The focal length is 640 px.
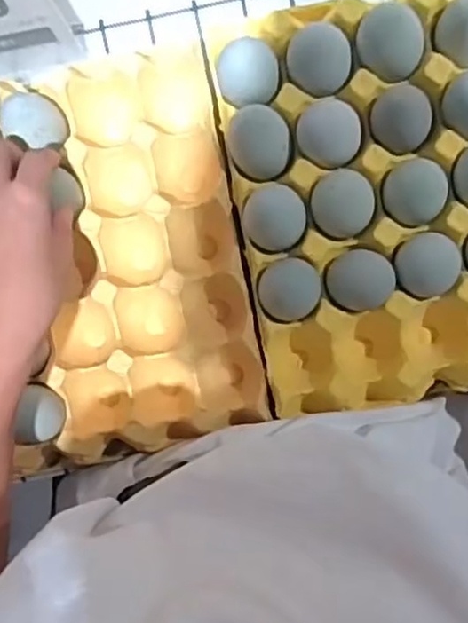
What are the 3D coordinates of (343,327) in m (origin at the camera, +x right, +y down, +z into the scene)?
(0.079, 0.015, 0.458)

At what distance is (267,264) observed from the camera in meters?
0.46

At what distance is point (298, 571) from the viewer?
26.5cm

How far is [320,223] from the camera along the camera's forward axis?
460mm

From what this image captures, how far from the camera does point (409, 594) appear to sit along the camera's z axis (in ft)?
0.76

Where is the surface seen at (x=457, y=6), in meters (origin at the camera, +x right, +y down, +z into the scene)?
(0.145, -0.190, 0.444)

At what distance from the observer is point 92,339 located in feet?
1.64

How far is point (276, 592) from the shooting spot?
0.25m

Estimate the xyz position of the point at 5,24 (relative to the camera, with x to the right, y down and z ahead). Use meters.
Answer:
(-0.157, -0.193, 0.493)

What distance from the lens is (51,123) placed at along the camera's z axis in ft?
1.54

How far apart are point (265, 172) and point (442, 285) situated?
0.475ft

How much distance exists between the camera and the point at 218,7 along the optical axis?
56.9 centimetres

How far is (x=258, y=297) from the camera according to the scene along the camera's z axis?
18.15 inches
